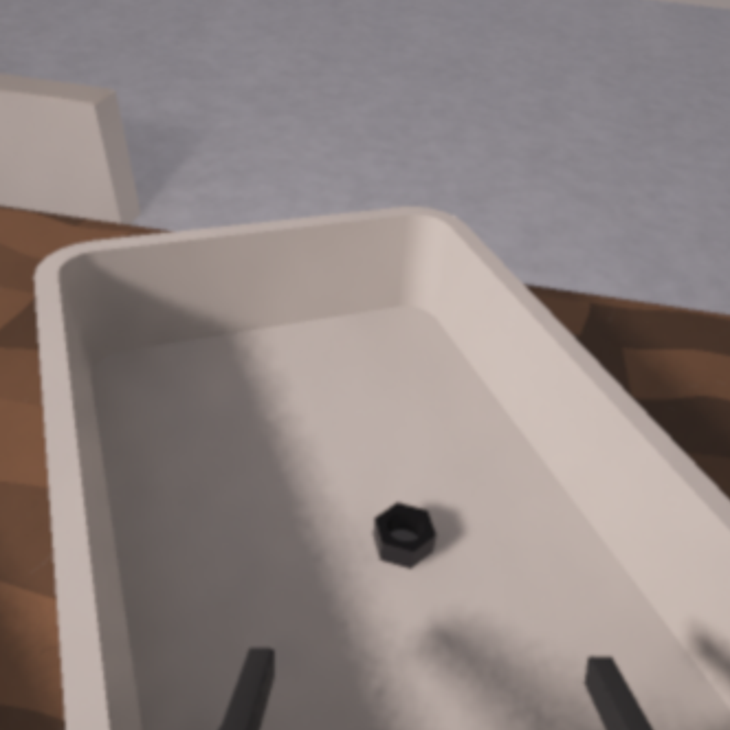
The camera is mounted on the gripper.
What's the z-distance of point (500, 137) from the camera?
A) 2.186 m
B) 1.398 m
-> A
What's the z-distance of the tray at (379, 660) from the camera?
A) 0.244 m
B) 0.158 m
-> B
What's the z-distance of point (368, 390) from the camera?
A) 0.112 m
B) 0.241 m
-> B
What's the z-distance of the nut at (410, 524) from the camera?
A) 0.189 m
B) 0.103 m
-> A
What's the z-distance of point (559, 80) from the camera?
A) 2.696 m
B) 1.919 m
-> A
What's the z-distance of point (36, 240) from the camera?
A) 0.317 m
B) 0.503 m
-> A
